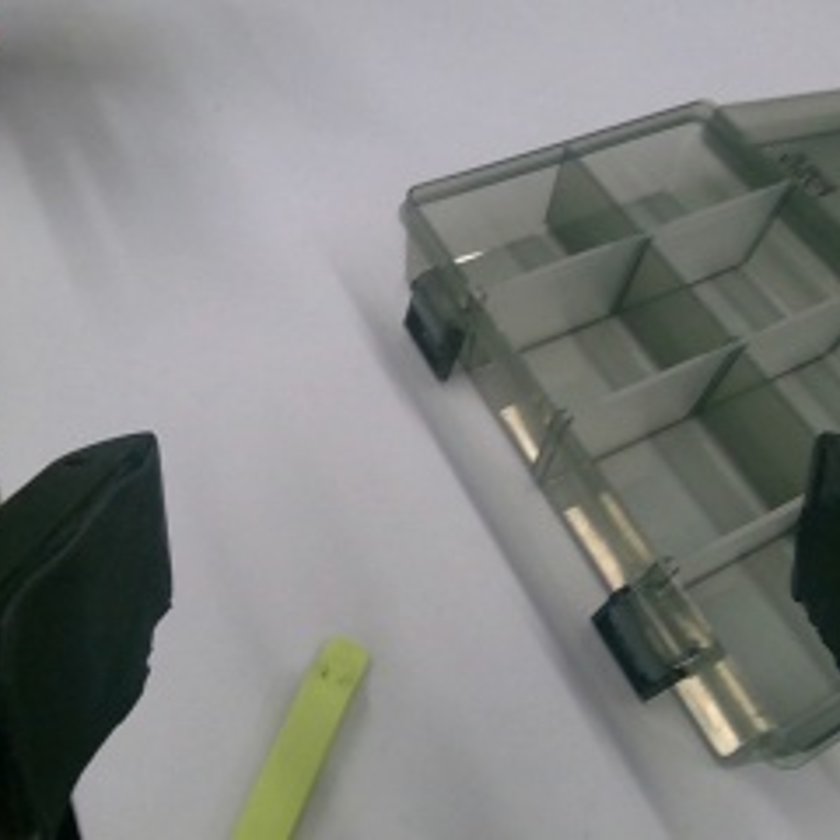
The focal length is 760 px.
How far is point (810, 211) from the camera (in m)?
0.264
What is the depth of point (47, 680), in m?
0.065
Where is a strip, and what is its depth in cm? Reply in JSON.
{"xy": [302, 743], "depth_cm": 19.6}
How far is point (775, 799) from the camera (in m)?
0.201
